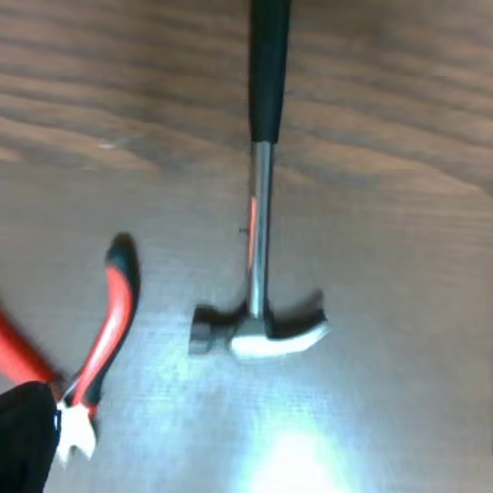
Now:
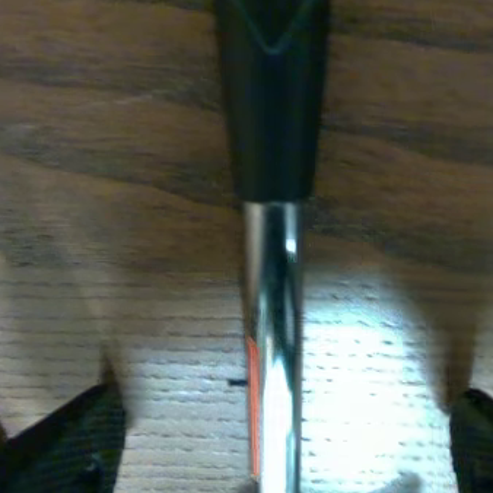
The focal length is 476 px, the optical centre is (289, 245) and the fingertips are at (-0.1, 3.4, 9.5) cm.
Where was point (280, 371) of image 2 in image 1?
[262, 215]
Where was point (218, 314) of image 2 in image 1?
[237, 198]
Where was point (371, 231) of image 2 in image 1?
[298, 165]
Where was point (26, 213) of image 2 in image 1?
[171, 151]
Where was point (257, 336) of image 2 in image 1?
[254, 199]
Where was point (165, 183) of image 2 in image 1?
[223, 142]
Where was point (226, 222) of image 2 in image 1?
[244, 158]
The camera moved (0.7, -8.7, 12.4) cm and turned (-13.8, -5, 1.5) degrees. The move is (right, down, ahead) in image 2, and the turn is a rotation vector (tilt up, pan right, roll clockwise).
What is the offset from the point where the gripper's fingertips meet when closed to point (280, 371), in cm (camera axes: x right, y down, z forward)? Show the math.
Same point in image 1: (262, 215)
Lens distortion: small
Corrected for the turn = (262, 215) rotated by (13.8, 5, -1.5) degrees = (301, 96)
Disparity in y = 96 − 371 = -275 px
Pixels from centre = 96 − 245 = -149 px
Depth = (focal length × move down − pixels from centre × move ahead) / disparity = (476 × (-8.7) − (-149) × 12.4) / (-275) = (-4141.2 − (-1847.6)) / (-275) = -2293.6 / (-275) = 8.3 cm
Right of the camera = (x − centre x) × depth / focal length = (280 − 289) × 8.3 / 476 = -0.2 cm
Down from the camera = (y − centre y) × depth / focal length = (371 − 245) × 8.3 / 476 = 2.2 cm
From the fingertips = (right, down, depth) − fingertips = (-0.2, 2.2, 8.3) − (-0.1, 3.4, 9.5) = (-0.1, -1.2, -1.2) cm
Between the fingers? maybe
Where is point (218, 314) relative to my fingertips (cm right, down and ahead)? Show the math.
Same point in image 1: (237, 198)
Lens distortion: small
Corrected for the turn = (237, 198) rotated by (13.8, 5, -1.5) degrees = (274, 79)
Disparity in y = 79 − 314 = -235 px
Pixels from centre = 79 − 245 = -166 px
Depth = (focal length × move down − pixels from centre × move ahead) / disparity = (476 × (-8.7) − (-166) × 12.4) / (-235) = (-4141.2 − (-2058.4)) / (-235) = -2082.8 / (-235) = 8.9 cm
Right of the camera = (x − centre x) × depth / focal length = (218 − 289) × 8.9 / 476 = -1.3 cm
Down from the camera = (y − centre y) × depth / focal length = (314 − 245) × 8.9 / 476 = 1.3 cm
From the fingertips = (right, down, depth) − fingertips = (-1.3, 1.3, 8.9) − (-0.1, 3.4, 9.5) = (-1.2, -2.1, -0.6) cm
Between the fingers? no
